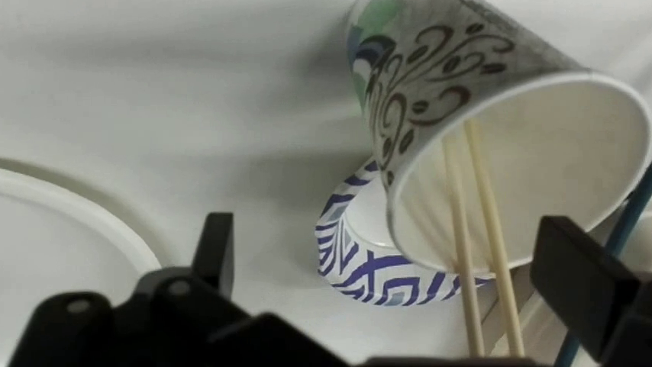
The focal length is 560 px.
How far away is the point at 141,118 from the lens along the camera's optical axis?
26.7 centimetres

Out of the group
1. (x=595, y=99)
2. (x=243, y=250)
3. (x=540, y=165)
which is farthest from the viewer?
(x=243, y=250)

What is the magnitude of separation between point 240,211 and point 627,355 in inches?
9.95

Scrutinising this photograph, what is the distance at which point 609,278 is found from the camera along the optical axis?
0.132 m

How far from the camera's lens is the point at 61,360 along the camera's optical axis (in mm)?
89

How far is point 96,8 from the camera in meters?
0.226

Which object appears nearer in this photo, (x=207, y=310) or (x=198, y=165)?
(x=207, y=310)

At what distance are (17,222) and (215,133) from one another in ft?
0.388

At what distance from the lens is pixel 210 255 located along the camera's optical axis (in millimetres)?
129

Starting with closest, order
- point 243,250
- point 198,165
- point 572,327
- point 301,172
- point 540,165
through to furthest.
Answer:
point 572,327 < point 540,165 < point 198,165 < point 301,172 < point 243,250

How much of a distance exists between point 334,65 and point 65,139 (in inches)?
5.37

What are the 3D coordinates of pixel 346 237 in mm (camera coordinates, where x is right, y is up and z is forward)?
(12, -33, 345)

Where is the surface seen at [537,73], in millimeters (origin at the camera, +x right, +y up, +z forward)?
(59, 31, 163)

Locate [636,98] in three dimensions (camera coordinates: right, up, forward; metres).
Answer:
(0.090, 0.025, 0.172)

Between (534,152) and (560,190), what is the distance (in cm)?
1.7

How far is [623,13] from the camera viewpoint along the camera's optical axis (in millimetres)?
289

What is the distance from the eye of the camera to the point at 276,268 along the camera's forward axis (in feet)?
1.206

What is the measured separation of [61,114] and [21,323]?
0.167 metres

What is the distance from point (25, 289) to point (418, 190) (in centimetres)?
25.2

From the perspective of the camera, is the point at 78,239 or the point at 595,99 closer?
the point at 595,99

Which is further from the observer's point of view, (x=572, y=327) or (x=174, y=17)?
(x=174, y=17)

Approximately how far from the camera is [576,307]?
0.144m

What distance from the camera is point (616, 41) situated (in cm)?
30.0
